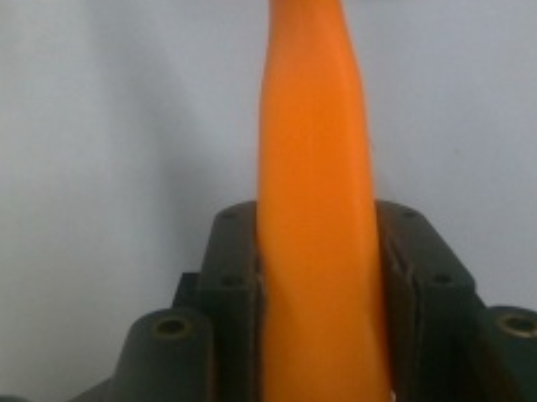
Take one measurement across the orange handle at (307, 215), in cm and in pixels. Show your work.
Physical size ≈ 2.0 cm
Opposite edges: (257, 216), (372, 214)
Size in pixels = √((372 − 257)² + (216 − 214)²) = 115 px
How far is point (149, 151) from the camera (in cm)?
17.8
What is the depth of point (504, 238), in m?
0.18
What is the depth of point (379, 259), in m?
0.09
